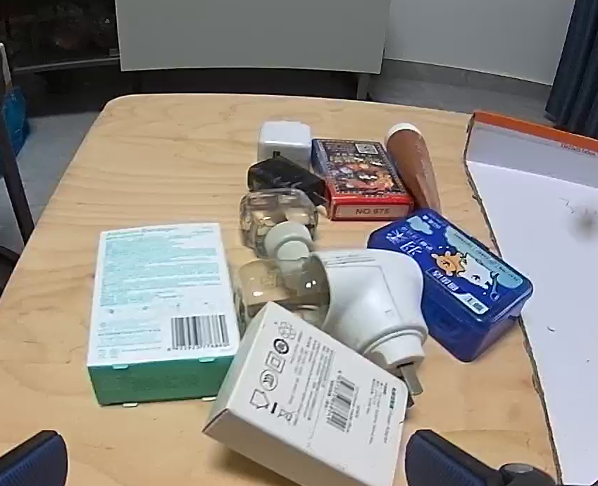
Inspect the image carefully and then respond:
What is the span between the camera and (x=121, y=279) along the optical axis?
10.02 inches

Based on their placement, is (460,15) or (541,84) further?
(541,84)

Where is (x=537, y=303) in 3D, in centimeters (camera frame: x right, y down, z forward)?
(15.7, 3.5, 31.8)

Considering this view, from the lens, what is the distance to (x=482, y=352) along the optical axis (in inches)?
10.72

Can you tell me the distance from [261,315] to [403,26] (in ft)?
5.374

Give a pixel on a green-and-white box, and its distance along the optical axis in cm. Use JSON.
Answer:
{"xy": [163, 314], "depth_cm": 23.7}

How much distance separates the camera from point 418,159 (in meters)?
0.390

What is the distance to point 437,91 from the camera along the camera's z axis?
5.526 feet

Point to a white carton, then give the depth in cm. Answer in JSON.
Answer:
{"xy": [311, 406], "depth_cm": 19.3}

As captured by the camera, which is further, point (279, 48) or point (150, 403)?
point (279, 48)

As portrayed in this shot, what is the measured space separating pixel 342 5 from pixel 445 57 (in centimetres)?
73.2

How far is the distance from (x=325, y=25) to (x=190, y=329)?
1046 millimetres

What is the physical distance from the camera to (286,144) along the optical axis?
39.9 cm

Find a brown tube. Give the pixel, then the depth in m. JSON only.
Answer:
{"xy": [413, 166], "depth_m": 0.382}

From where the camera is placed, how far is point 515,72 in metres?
1.734

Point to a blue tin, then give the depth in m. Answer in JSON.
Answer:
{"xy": [452, 286], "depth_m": 0.268}

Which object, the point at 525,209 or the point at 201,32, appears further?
the point at 201,32

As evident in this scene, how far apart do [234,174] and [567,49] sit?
5.151 feet

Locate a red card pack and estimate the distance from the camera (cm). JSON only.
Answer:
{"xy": [360, 177], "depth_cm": 37.7}

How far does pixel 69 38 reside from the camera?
1213 millimetres

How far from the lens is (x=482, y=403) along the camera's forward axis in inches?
9.82

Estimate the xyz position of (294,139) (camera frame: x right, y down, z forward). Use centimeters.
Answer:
(-0.3, -8.0, 40.2)
